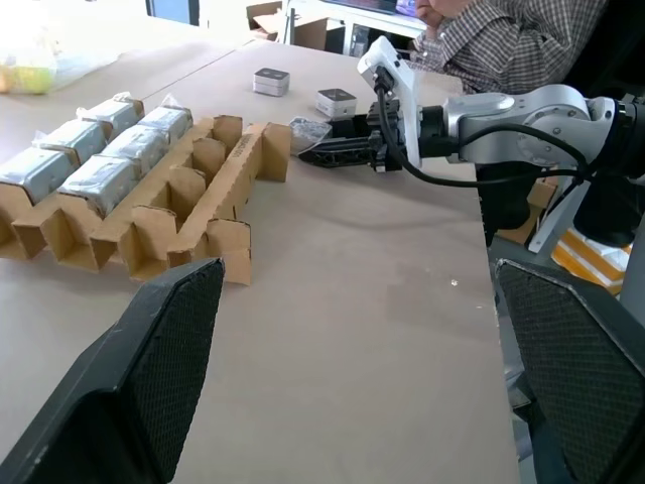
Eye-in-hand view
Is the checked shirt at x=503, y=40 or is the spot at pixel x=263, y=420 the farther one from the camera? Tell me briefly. The checked shirt at x=503, y=40, by depth.
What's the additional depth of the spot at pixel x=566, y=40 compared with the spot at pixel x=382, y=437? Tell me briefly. Around 641 mm deeper.
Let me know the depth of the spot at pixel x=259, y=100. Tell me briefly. The spot at pixel x=259, y=100 sits about 491 mm away.
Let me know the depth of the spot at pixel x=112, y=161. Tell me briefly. Maybe 250 mm.
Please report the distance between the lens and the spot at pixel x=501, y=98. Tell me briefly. The depth is 325 mm.
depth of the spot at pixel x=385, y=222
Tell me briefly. It's 320 mm away.
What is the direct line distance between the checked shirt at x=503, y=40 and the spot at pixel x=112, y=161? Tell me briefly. About 887 mm.
